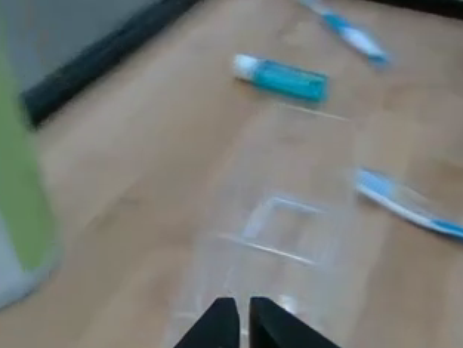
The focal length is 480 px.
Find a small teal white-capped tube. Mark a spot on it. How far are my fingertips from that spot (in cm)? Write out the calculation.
Where the fingertips would meet: at (238, 313), depth ≈ 11.0 cm
Small teal white-capped tube: at (277, 77), depth ≈ 44.8 cm
Ahead = object depth − fingertip depth = 44.8 − 11.0 = 33.8 cm
Right of the fingertips ≈ 6.8 cm
Down from the fingertips ≈ -16.1 cm
Total distance = √(ahead² + right² + down²) = √(33.8² + 6.8² + (-16.1)²) = 38.1 cm
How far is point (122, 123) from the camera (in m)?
0.427
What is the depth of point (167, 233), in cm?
33.9
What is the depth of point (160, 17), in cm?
54.2
